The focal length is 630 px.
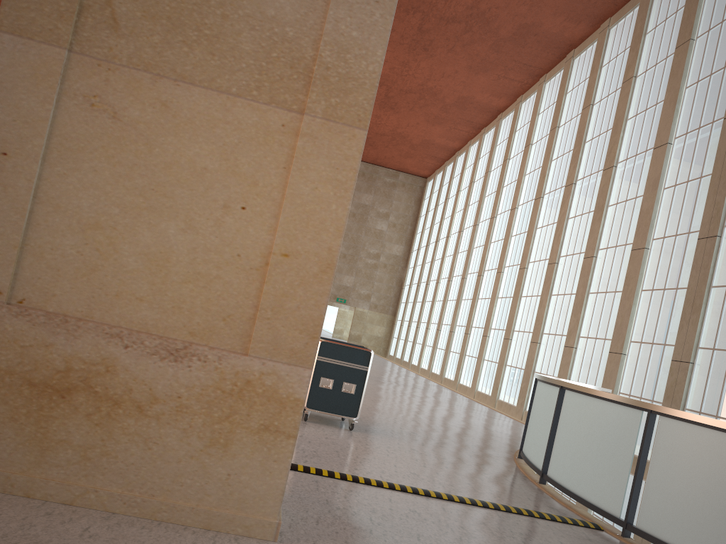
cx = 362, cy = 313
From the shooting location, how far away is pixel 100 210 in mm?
5045

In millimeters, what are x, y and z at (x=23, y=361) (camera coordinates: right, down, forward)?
(-2679, 383, 4945)

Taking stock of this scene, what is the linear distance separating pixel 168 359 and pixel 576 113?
27.8 m

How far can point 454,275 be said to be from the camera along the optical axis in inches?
1696

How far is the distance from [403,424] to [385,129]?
3851 centimetres

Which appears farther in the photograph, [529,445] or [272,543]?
[529,445]

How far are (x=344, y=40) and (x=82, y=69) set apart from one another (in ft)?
6.98

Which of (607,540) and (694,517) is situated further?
(607,540)

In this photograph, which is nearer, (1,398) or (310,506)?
(1,398)

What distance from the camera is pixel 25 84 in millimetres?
4938

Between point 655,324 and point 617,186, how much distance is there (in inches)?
262

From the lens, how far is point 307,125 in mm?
5230

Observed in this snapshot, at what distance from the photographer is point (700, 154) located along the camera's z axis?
18729 mm

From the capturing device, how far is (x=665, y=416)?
7.82 meters

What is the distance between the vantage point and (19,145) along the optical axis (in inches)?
194

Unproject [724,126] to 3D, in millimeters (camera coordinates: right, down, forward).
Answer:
(10176, -5263, 17674)

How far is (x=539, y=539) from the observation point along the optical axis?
7.10 metres

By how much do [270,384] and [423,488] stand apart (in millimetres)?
3870

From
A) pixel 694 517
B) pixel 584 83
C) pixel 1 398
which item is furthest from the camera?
pixel 584 83

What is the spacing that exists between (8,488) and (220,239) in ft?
8.42

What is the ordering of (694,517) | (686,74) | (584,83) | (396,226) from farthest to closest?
(396,226)
(584,83)
(686,74)
(694,517)

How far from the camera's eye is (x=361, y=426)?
12.4m

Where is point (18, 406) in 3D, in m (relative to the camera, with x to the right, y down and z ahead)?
(-2.71, 0.74, 4.94)
